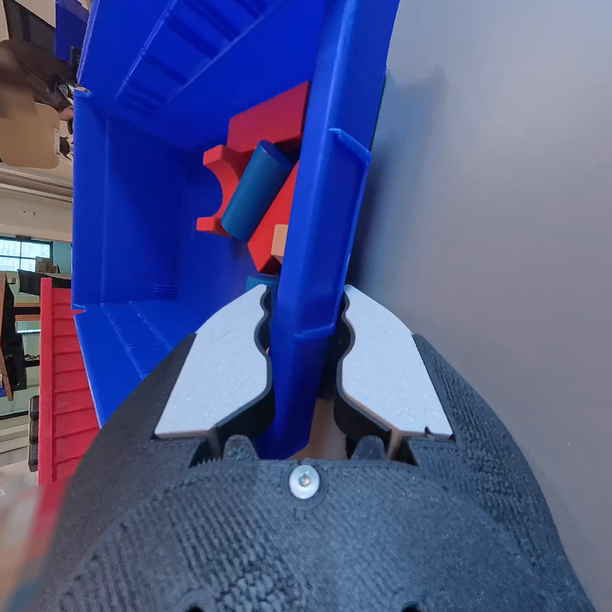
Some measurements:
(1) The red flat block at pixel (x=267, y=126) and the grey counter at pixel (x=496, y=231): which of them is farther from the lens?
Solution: red flat block
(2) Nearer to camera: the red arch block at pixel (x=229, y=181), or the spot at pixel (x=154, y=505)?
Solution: spot at pixel (x=154, y=505)
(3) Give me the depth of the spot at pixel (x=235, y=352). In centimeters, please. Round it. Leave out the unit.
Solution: 9
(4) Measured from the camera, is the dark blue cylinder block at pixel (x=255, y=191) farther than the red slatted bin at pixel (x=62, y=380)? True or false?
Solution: false
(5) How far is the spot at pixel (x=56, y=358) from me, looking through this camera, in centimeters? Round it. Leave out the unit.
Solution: 39
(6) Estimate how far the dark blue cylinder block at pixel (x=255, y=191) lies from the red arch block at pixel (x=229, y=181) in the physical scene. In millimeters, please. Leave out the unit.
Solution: 46
